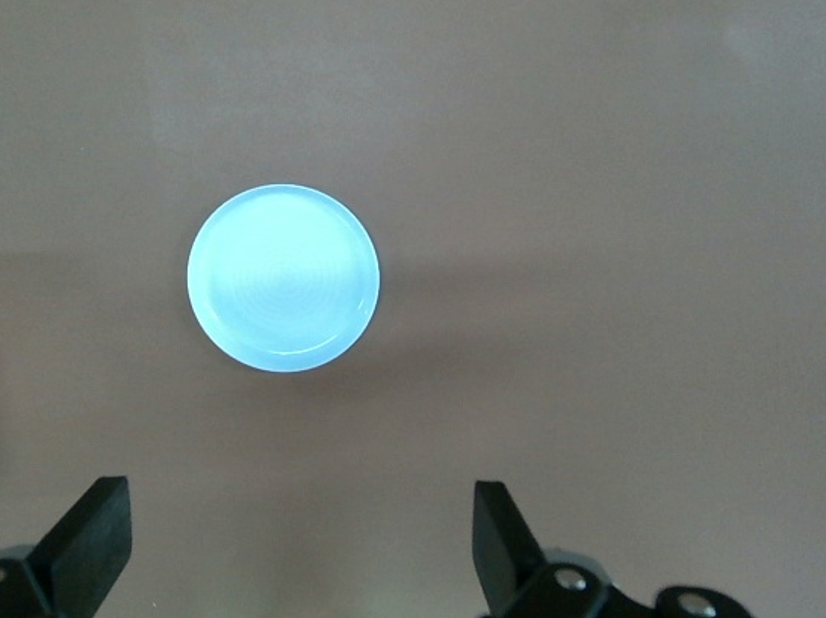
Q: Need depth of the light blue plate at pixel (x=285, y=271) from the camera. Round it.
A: 0.57m
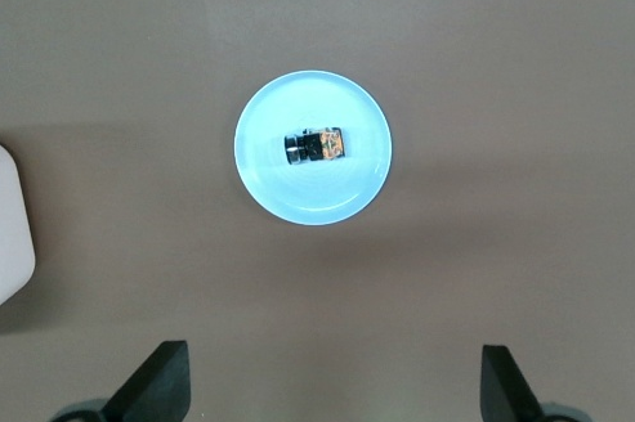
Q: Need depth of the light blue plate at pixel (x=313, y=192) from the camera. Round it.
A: 0.61m
